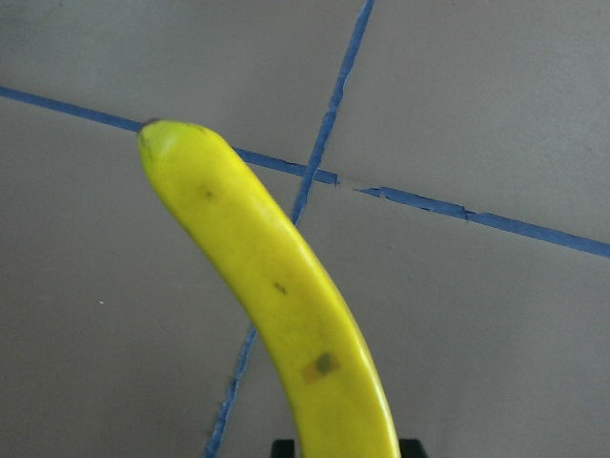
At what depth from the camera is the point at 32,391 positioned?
1.165ft

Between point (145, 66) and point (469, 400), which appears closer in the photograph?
point (469, 400)

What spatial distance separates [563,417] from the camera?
11.46 inches

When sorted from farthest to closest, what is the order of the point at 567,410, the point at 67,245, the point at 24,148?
the point at 24,148, the point at 67,245, the point at 567,410

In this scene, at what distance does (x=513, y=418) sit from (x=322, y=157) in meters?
0.237

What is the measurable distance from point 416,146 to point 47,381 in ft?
1.163

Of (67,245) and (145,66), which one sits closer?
(67,245)

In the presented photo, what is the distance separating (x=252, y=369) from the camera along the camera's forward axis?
332mm

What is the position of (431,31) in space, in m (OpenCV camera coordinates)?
(0.109, -0.171, 0.385)

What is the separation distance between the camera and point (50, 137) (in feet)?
1.382

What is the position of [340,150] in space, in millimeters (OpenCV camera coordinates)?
(29, -65, 369)

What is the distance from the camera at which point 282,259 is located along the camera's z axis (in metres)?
0.137

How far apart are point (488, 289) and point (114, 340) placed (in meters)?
0.293

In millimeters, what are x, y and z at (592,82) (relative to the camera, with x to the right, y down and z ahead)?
(228, -115, 350)

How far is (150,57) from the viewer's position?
428mm

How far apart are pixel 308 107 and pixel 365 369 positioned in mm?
295

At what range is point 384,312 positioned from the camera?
328 millimetres

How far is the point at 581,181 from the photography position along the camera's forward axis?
1.083ft

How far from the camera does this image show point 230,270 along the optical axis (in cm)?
14.0

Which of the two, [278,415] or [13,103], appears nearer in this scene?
[278,415]

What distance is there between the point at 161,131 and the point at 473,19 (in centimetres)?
33.6

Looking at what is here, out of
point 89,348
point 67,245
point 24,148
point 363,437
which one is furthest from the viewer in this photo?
point 24,148

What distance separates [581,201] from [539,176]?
0.034m
